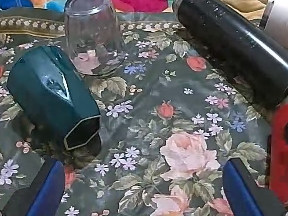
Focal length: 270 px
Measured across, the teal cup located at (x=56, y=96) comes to 6 centimeters.
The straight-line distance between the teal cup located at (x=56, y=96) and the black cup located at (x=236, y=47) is 20 centimeters.
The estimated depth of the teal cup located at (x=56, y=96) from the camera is 22 centimeters.
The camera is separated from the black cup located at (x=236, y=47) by 30 centimeters.
